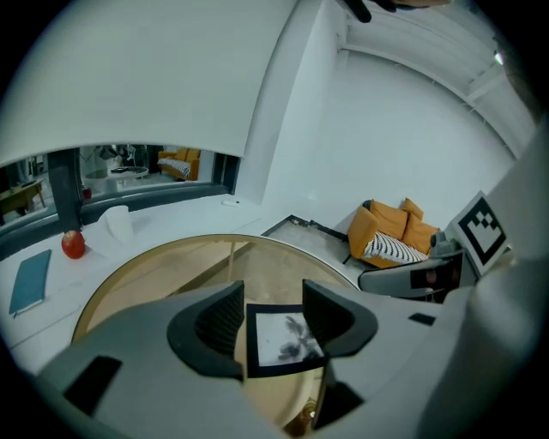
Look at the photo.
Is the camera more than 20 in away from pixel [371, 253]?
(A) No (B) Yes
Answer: (B)
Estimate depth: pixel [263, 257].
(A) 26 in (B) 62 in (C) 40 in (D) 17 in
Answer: (D)
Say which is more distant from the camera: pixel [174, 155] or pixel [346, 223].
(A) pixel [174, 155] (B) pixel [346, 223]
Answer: (A)
